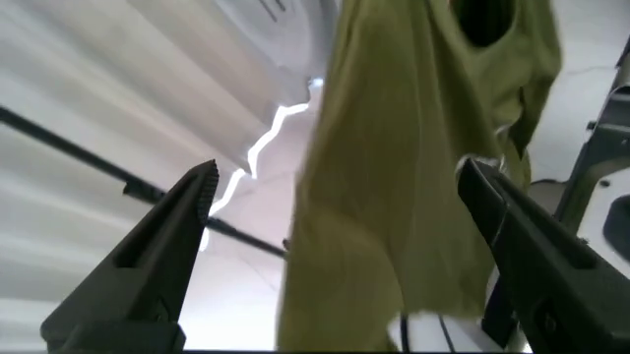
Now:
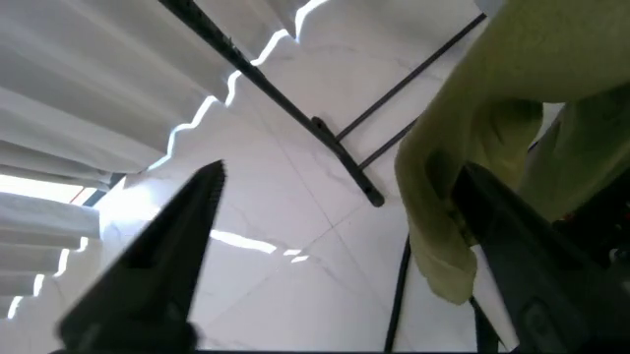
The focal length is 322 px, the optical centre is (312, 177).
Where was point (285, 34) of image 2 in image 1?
[243, 174]
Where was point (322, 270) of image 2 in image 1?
out of view
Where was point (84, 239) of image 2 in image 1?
out of view
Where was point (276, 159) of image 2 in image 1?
[258, 289]
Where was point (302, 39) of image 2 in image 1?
[259, 173]
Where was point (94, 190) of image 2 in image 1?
out of view
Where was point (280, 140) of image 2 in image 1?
[258, 269]
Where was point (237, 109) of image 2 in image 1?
[213, 250]
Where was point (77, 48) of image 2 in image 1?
[52, 237]
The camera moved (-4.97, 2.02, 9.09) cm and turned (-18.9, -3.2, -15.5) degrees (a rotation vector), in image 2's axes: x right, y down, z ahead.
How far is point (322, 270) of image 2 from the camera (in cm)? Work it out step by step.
Match in image 1: out of view, so can't triangulate
Depth ≈ 101.9 cm
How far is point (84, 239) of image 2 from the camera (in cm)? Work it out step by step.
Match in image 1: out of view, so can't triangulate
Depth ≈ 156.1 cm
